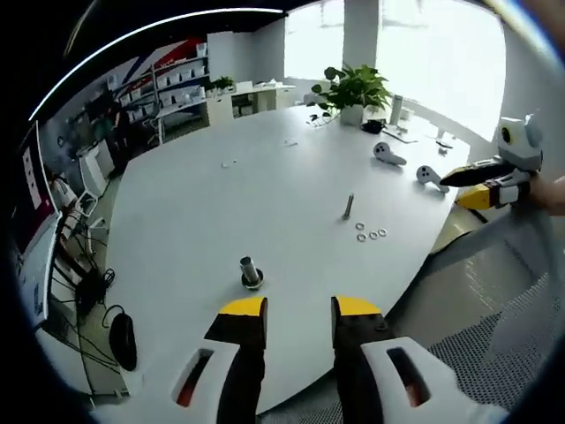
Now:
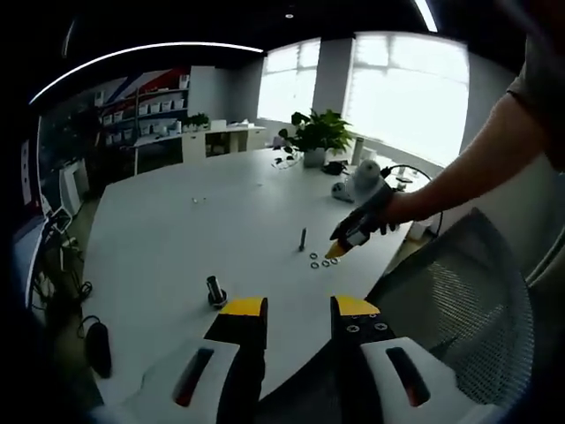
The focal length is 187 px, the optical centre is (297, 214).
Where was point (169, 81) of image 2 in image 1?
[185, 52]
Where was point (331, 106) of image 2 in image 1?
[365, 62]
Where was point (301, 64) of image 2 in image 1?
[326, 22]
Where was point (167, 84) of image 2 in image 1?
[183, 55]
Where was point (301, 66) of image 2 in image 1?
[326, 24]
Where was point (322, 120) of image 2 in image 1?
[358, 76]
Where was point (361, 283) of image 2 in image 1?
[410, 260]
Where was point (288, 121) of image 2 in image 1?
[319, 78]
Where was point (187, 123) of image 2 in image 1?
[211, 87]
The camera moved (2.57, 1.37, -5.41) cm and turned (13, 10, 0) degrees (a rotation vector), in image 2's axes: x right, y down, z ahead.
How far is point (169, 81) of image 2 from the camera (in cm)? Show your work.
Match in image 1: (185, 52)
Lens distortion: too large to triangulate
Depth by eye ≈ 342.2 cm
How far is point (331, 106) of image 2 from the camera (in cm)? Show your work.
Match in image 1: (365, 62)
Lens distortion: too large to triangulate
Depth by eye ≈ 249.4 cm
